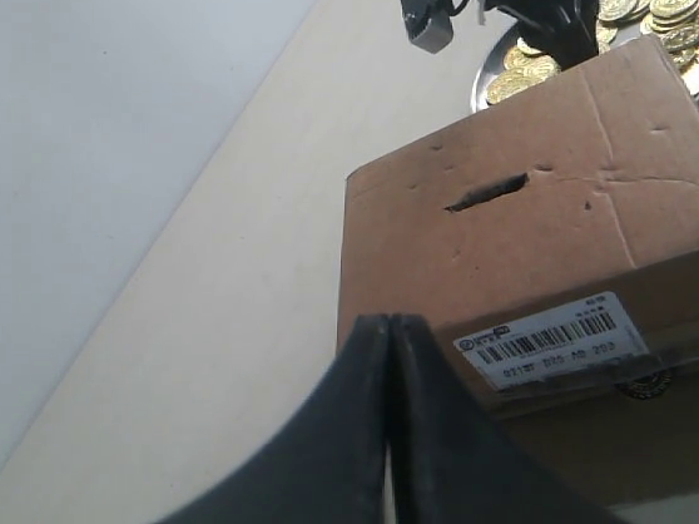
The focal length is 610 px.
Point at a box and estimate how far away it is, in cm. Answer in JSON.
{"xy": [571, 235], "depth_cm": 27.1}
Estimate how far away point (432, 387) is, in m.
0.087
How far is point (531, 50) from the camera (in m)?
0.533
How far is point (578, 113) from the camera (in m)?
0.314
